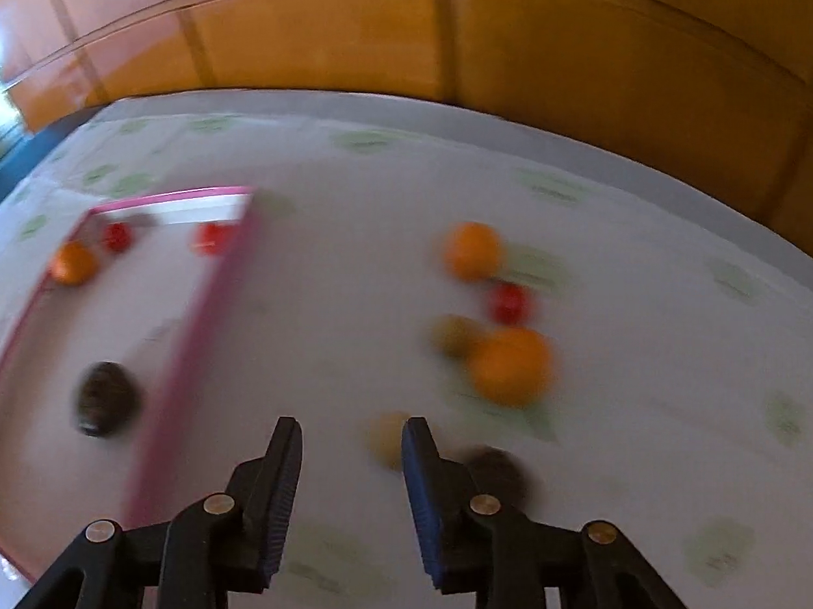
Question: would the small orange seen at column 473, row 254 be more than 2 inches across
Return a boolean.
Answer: False

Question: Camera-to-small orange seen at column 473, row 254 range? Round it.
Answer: Approx. 9 inches

